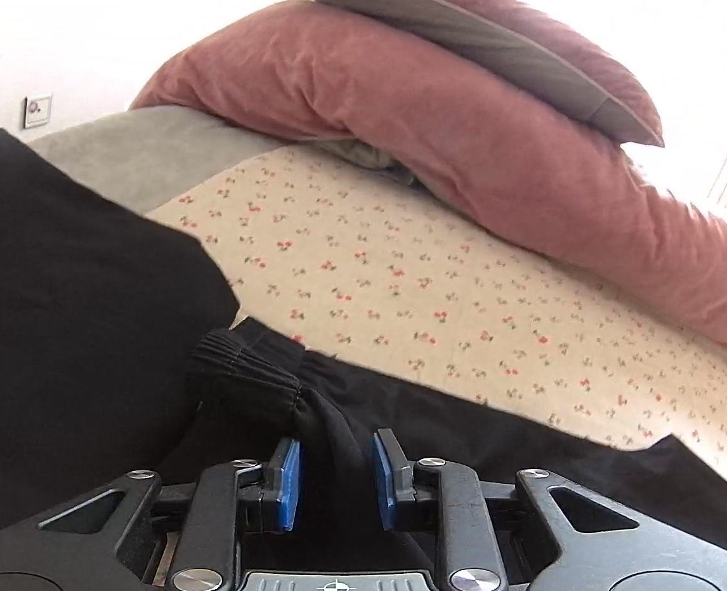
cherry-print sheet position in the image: (401, 270)
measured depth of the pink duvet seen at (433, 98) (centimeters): 54
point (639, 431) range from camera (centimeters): 37
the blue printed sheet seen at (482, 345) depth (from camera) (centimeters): no blue printed sheet in this image
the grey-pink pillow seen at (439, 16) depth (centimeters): 58
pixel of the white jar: no white jar visible
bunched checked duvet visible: no
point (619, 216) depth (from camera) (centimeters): 52
